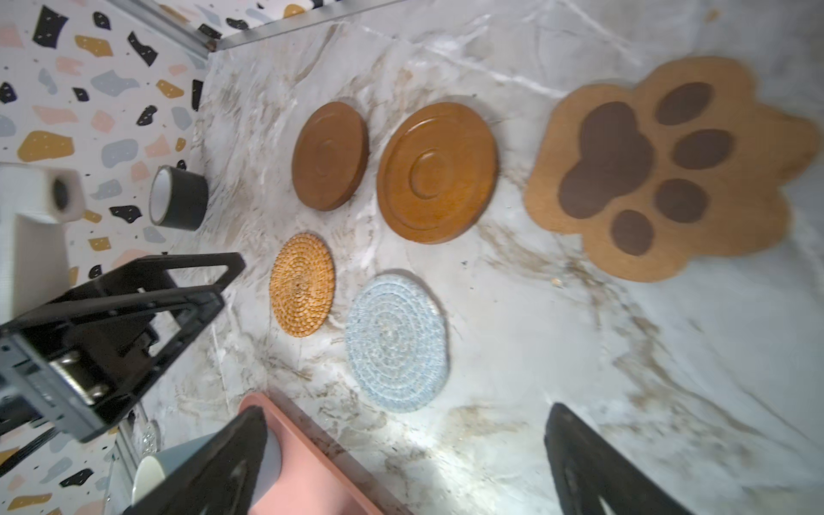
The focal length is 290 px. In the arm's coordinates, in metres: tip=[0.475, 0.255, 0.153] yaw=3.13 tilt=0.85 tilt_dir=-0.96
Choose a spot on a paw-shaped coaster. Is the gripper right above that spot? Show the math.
Paw-shaped coaster: at (665, 163)
Spot straight below the gripper: (506, 362)
Gap right in the image ≈ 0.097 m
Gap up in the image ≈ 0.107 m
Image right, in the arm's axes = (cos(yaw), sin(yaw)) = (cos(3.13), sin(3.13)) = (-1.000, 0.012)
Image up, in the arm's axes = (-sin(yaw), cos(yaw)) = (-0.012, -1.000)
Move = gap right × image right + gap up × image up = 0.097 × (-1.000, 0.012) + 0.107 × (-0.012, -1.000) = (-0.098, -0.106) m
Goal = tip + move = (0.475, 0.255) + (-0.098, -0.106) = (0.377, 0.149) m
Length of the move = √((-0.098)² + (-0.106)²) = 0.144 m
Lined up (within 0.02 m)? 0.144 ≥ 0.02, so no
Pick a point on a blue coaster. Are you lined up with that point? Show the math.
Blue coaster: at (396, 331)
Spot straight below the gripper: (506, 362)
Gap right in the image ≈ -0.087 m
Gap up in the image ≈ 0.018 m
Image right, in the arm's axes = (cos(yaw), sin(yaw)) = (cos(3.13), sin(3.13)) = (-1.000, 0.012)
Image up, in the arm's axes = (-sin(yaw), cos(yaw)) = (-0.012, -1.000)
Move = gap right × image right + gap up × image up = -0.087 × (-1.000, 0.012) + 0.018 × (-0.012, -1.000) = (0.087, -0.019) m
Goal = tip + move = (0.475, 0.255) + (0.087, -0.019) = (0.562, 0.236) m
Length of the move = √(0.087² + (-0.019)²) = 0.089 m
Lined up (within 0.02 m)? 0.089 ≥ 0.02, so no
